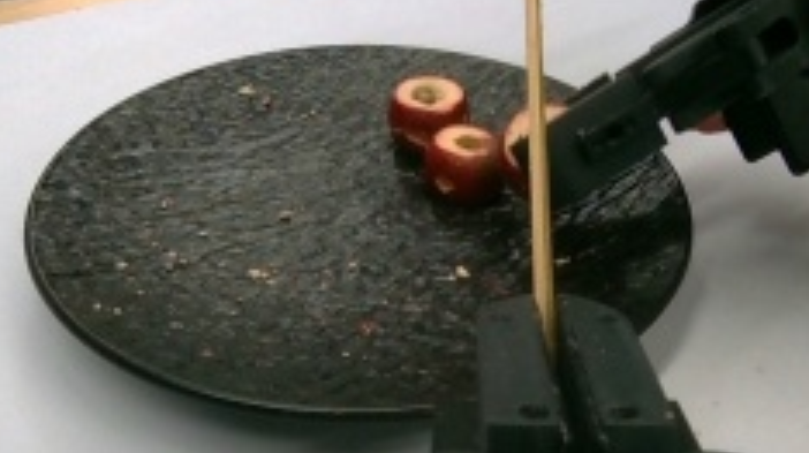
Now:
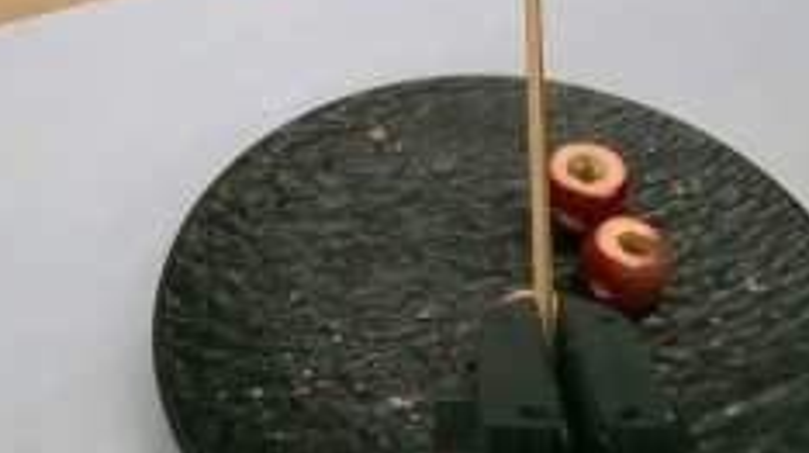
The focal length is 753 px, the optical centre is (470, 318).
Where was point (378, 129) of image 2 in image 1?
[245, 87]
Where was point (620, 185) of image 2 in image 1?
[458, 103]
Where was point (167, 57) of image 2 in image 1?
[61, 61]
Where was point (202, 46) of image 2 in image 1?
[94, 52]
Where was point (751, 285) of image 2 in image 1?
hidden
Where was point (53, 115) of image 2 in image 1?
out of view
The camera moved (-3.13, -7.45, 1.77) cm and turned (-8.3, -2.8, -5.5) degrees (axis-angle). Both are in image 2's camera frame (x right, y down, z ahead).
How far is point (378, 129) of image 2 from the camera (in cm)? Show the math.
Same point in image 1: (245, 87)
Lens distortion: small
With the camera's turn undone = (245, 87) rotated by (8.3, 2.8, 5.5) degrees = (302, -55)
Disparity in y = -55 - 129 = -184 px
Pixels from centre = -55 - 318 = -373 px
Depth = (focal length × move down - pixels from centre × move ahead) / disparity = (753 × (-7.45) - (-373) × 1.77) / (-184) = (-5609.85 - (-660.21)) / (-184) = -4949.64 / (-184) = 26.9 cm
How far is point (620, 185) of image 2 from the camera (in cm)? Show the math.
Same point in image 1: (458, 103)
Lens distortion: small
With the camera's turn undone = (458, 103) rotated by (8.3, 2.8, 5.5) degrees = (522, -19)
Disparity in y = -19 - 185 = -204 px
Pixels from centre = -19 - 318 = -337 px
Depth = (focal length × move down - pixels from centre × move ahead) / disparity = (753 × (-7.45) - (-337) × 1.77) / (-204) = (-5609.85 - (-596.49)) / (-204) = -5013.36 / (-204) = 24.6 cm
